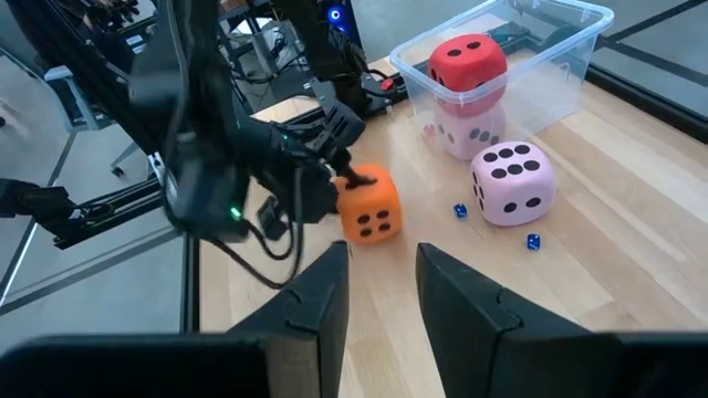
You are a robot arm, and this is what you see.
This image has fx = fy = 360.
> If the dice @ (370, 210) is going to bump into the small blue die @ (534, 238) by moving sideways, it has to move which way in the picture, right or left?
right
> To shift a digital zoom from framing the dice @ (370, 210) to framing the pink die @ (512, 170), which horizontal direction must the view pan in the image, right or left?
right
> Should the camera swing right or left to bring the small blue die @ (534, 238) toward the centre of the view?
right
